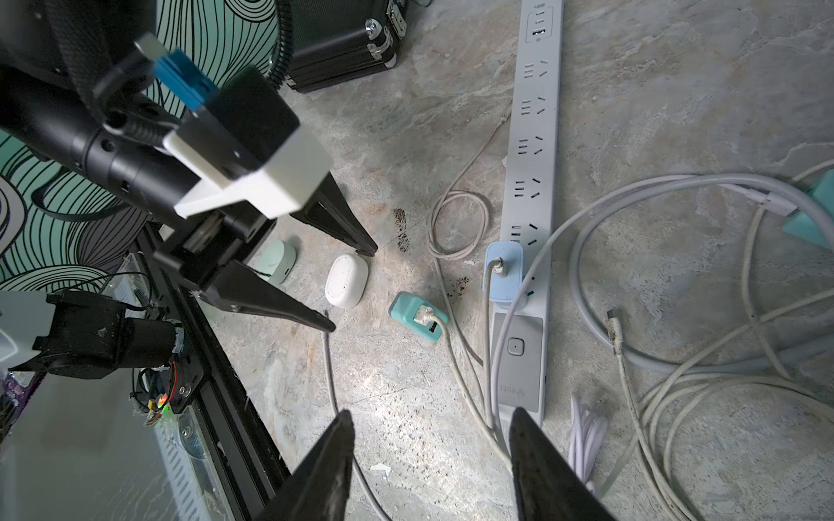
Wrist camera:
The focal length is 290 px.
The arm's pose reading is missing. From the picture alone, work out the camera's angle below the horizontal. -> 59°.
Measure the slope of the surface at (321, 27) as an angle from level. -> 0°.
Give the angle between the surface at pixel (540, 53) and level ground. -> 4°.
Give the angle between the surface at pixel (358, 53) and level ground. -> 83°.
